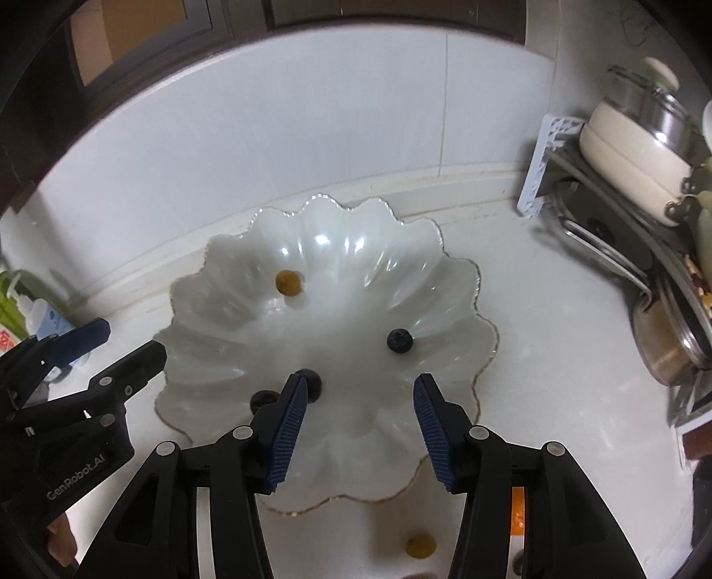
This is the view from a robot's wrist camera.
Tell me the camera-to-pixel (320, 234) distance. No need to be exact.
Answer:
approximately 281 mm
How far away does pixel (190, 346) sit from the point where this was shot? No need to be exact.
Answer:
approximately 221 mm
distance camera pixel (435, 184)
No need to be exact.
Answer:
approximately 322 mm
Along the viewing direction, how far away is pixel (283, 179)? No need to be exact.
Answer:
approximately 276 mm
